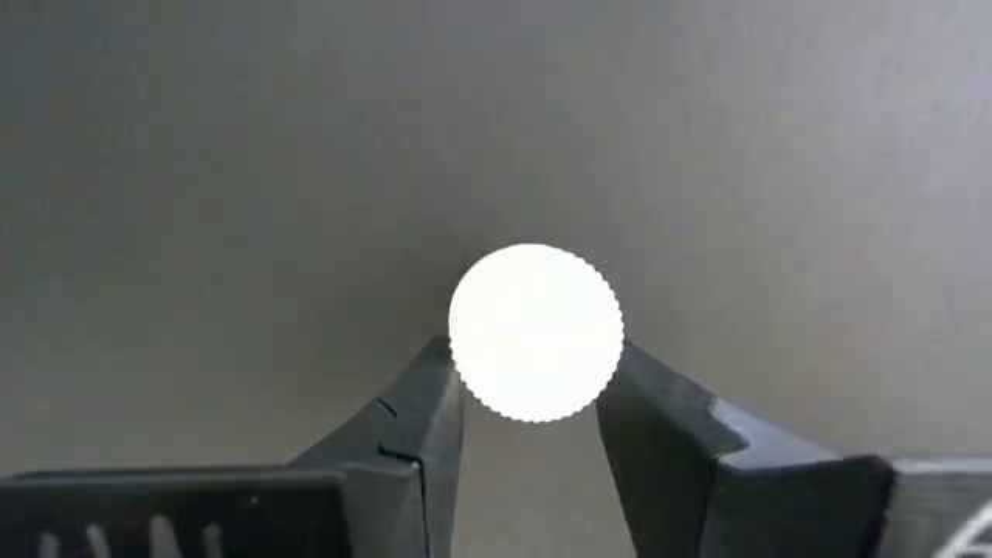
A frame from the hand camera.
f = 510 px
Tell me if the white-capped bottle would slide into a 50 millimetres opening without touching the sides.
(1) No
(2) Yes
=> (2)
